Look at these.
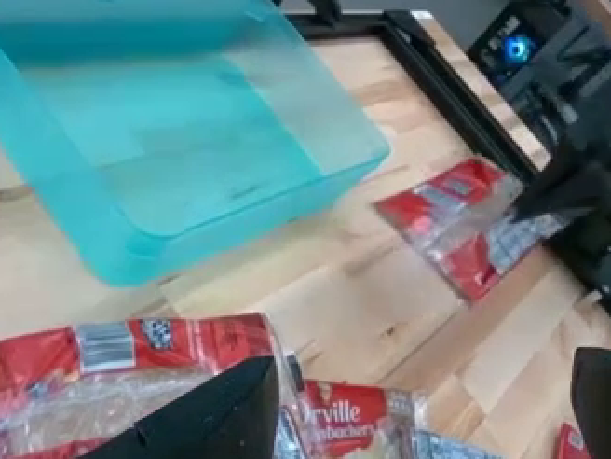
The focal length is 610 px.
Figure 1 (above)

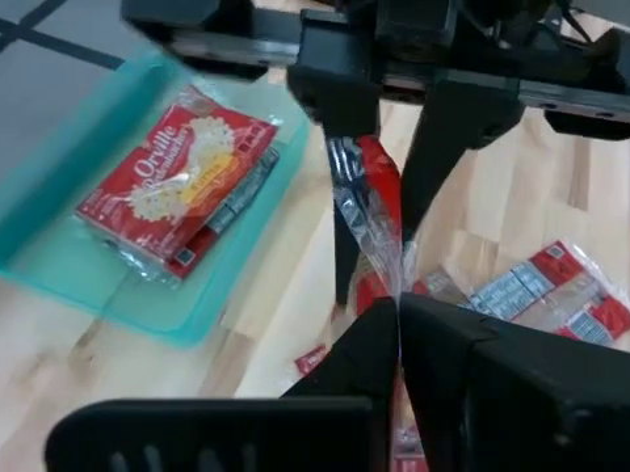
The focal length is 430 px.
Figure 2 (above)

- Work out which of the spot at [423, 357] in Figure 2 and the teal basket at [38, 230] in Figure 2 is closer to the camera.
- Should be the spot at [423, 357] in Figure 2.
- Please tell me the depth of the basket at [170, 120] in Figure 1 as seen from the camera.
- It's roughly 0.495 m from the lens.
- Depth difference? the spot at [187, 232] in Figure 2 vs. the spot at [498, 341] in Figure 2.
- Roughly 0.307 m.
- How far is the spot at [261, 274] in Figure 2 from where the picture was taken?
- It's 0.393 m away.
